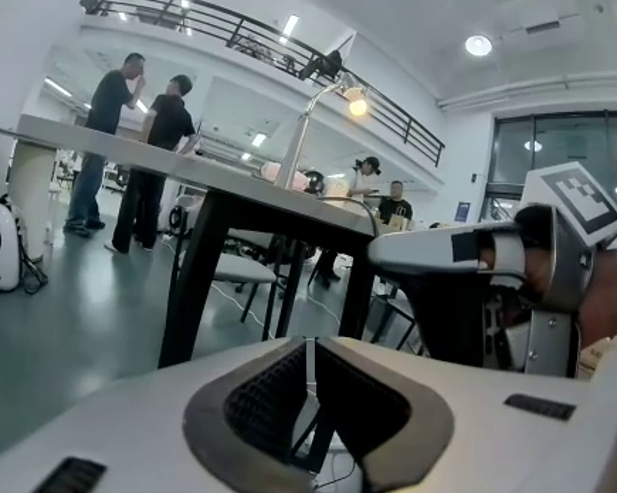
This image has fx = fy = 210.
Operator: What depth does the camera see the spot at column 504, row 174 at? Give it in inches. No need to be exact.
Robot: 134 in.
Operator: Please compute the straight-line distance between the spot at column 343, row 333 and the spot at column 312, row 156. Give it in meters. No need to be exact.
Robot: 5.07 m.
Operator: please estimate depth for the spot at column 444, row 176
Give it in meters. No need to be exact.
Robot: 4.42 m.
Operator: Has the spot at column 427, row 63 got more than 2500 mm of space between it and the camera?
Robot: Yes.
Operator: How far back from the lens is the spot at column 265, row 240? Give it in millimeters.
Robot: 1161 mm.
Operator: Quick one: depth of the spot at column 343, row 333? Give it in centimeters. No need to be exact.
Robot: 45 cm.
